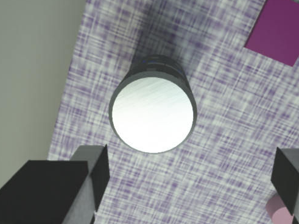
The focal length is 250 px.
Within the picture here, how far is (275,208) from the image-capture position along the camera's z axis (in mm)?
337

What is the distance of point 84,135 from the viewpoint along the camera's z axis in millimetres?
337

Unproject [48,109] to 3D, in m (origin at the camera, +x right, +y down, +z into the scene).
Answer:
(-0.453, -0.012, 1.157)

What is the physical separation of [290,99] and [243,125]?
0.066 metres

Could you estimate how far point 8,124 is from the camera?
3.919 ft

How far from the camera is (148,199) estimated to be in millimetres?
368

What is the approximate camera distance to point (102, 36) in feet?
0.956

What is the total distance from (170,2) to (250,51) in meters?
0.108

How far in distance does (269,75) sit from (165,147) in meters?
0.173

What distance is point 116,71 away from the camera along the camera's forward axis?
0.304 metres

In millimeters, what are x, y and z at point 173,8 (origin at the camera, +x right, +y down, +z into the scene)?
(27, -115, 275)

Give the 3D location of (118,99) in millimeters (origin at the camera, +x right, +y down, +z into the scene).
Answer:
(-24, -10, 200)

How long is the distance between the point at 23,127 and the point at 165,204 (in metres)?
1.029

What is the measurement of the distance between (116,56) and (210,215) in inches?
10.65

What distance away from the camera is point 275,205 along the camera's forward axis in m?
0.341

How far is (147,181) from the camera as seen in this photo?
0.357 metres

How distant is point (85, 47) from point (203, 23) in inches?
5.48

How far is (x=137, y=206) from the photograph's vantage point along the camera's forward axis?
0.373 meters
